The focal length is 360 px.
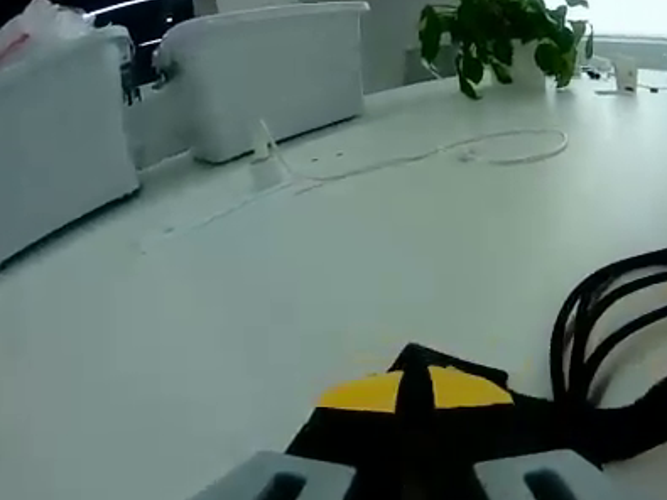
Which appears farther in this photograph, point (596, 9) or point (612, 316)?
point (596, 9)

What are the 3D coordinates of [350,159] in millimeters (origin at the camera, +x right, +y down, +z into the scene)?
(19, -107, 417)

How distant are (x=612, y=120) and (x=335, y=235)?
42.6 centimetres

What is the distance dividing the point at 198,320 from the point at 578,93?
770mm

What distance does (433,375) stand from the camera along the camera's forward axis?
3.75 inches

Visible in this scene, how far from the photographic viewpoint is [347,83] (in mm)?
650

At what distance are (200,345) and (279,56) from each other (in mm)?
522

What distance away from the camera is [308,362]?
0.509 ft

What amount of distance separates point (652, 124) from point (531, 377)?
461mm

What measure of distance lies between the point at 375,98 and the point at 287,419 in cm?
91.9

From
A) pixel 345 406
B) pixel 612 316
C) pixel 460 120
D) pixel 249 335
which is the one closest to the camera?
pixel 345 406

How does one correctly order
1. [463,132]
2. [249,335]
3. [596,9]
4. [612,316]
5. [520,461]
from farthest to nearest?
[596,9], [463,132], [249,335], [612,316], [520,461]

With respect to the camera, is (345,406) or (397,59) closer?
(345,406)

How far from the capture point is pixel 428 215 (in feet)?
0.813

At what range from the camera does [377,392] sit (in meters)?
0.090

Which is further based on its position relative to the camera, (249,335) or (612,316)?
(249,335)

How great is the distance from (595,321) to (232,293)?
0.199 m

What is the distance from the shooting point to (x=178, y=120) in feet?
2.059

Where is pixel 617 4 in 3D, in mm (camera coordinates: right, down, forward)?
(1608, -1436, 1211)

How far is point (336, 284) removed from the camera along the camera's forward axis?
0.663ft

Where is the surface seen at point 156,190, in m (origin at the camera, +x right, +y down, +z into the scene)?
(-0.298, -0.085, 0.532)

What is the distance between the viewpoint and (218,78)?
50.3cm

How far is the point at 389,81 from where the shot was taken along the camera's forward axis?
116.50 inches
